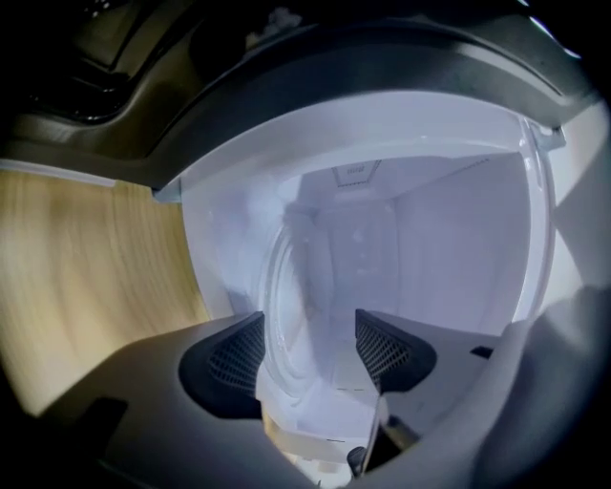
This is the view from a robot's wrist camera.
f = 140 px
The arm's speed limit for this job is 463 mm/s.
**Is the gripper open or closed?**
Open

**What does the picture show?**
A fisheye wrist-camera view of a two-fingered gripper reaching toward the inside of a white, smooth-walled container or compartment, with a light wood-grain surface at the left.

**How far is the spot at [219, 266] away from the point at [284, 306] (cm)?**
8.8

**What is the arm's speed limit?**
463 mm/s

